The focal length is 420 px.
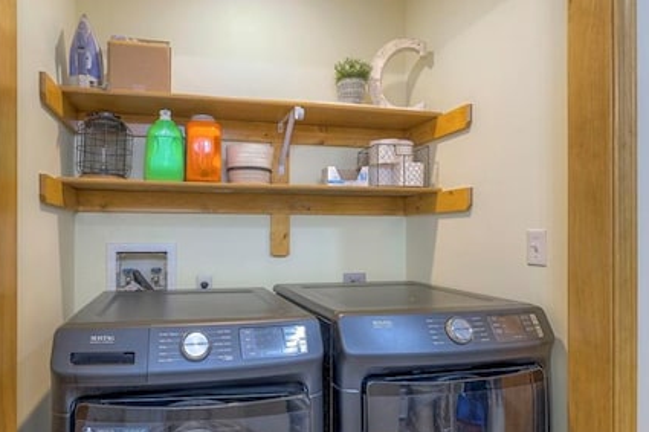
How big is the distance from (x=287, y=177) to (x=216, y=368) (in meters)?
1.12

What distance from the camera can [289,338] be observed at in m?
1.01

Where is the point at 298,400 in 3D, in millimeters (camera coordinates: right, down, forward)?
(-67, 445, 979)

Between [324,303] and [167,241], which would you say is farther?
[167,241]

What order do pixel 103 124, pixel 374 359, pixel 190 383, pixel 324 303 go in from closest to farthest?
1. pixel 190 383
2. pixel 374 359
3. pixel 324 303
4. pixel 103 124

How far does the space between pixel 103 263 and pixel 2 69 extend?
3.29 feet

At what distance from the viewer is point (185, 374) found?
88 centimetres

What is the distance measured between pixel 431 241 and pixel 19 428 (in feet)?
5.37

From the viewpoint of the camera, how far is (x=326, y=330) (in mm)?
1158

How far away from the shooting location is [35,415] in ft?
3.41

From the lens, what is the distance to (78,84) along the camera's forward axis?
4.63 ft

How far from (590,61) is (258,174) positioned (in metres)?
1.06

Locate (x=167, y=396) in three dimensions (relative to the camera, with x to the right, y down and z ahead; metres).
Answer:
(-0.36, 0.41, 0.88)

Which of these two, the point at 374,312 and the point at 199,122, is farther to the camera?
the point at 199,122

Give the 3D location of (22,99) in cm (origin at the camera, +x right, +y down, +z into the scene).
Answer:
(-76, -29, 98)

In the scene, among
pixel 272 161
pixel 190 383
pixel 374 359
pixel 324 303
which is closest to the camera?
pixel 190 383

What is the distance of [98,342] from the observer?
0.86 metres

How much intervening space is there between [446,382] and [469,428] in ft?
0.52

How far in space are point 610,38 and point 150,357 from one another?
4.45 ft

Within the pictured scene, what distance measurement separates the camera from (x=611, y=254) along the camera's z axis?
1.16m

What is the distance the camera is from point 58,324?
132 centimetres

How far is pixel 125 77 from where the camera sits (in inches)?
57.7
